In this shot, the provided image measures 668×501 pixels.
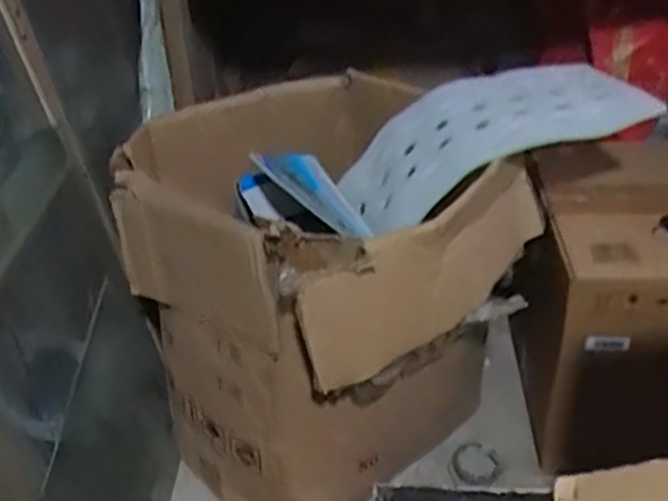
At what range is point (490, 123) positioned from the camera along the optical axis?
86.9 cm

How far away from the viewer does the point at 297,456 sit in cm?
87.5

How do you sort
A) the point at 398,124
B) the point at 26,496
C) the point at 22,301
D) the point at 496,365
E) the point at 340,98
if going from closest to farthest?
the point at 26,496, the point at 22,301, the point at 398,124, the point at 340,98, the point at 496,365

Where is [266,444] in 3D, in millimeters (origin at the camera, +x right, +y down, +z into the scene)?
(-81, 231, 880)

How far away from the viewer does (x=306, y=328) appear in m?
0.693

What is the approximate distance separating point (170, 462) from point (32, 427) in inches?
11.40

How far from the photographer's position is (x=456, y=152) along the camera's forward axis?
858 millimetres

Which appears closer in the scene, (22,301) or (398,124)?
(22,301)

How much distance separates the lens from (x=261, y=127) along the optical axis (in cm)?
103.8

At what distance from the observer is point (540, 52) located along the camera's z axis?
125.5cm

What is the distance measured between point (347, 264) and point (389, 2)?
2.983 ft

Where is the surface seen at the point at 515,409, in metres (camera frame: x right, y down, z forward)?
(0.289, 0.253, 1.188)

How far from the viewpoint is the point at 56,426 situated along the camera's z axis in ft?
2.770

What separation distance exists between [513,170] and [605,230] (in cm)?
14.7

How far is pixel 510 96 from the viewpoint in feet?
2.983

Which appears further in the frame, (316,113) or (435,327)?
(316,113)

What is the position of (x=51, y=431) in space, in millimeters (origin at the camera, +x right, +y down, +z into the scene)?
(-324, 208, 836)

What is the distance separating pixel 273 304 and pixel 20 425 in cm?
30.3

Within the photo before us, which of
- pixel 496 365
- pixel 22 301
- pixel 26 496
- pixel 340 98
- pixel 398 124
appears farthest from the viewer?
pixel 496 365

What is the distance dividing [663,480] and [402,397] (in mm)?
407

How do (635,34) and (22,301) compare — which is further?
(635,34)

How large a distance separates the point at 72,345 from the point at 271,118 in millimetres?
405

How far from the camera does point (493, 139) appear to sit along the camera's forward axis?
33.34 inches
